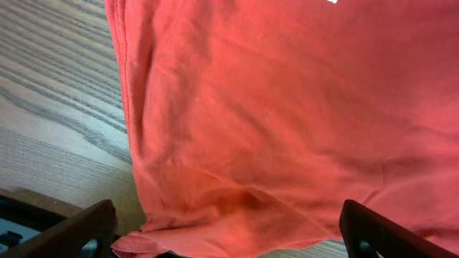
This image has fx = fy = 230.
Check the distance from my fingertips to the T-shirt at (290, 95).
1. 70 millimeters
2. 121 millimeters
2

